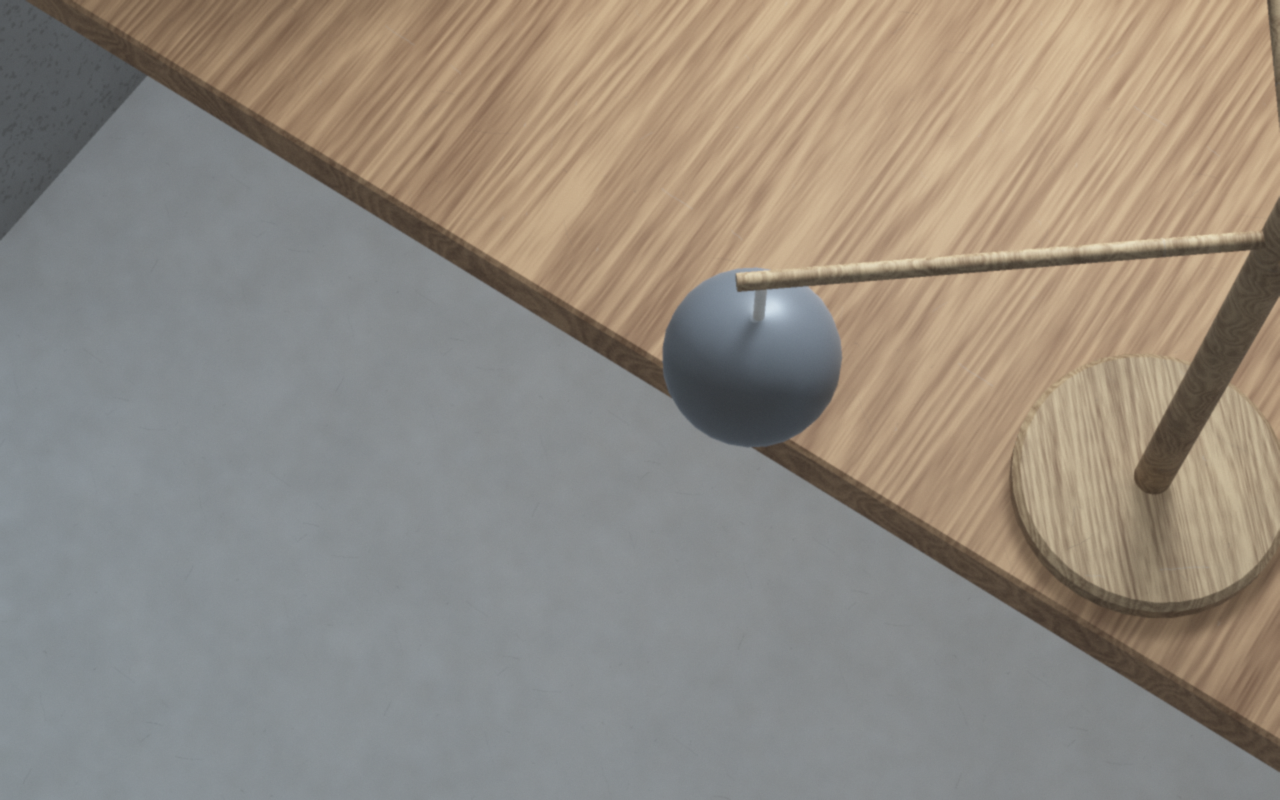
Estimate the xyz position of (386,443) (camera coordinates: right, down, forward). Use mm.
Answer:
(-205, 35, 1758)

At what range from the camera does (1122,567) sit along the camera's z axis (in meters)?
0.873

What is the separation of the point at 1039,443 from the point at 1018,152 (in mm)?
146

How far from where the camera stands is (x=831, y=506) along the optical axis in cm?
173.1

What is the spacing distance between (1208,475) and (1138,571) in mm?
52

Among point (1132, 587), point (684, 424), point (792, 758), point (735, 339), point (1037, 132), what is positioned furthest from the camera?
point (684, 424)

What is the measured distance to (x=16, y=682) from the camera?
5.520 ft

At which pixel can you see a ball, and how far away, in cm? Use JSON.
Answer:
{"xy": [751, 361], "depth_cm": 70.9}

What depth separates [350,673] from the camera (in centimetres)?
168.2

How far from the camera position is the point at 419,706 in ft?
5.481

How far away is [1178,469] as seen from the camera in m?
0.866

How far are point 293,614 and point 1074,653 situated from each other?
60.8cm

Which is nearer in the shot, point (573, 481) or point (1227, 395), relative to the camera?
point (1227, 395)

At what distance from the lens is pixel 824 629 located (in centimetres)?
169.1

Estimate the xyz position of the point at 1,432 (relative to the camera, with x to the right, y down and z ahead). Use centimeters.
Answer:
(-51.8, 2.6, 176.7)

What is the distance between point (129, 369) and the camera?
5.865 ft

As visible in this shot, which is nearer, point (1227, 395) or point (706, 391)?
point (706, 391)

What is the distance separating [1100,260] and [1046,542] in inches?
8.37
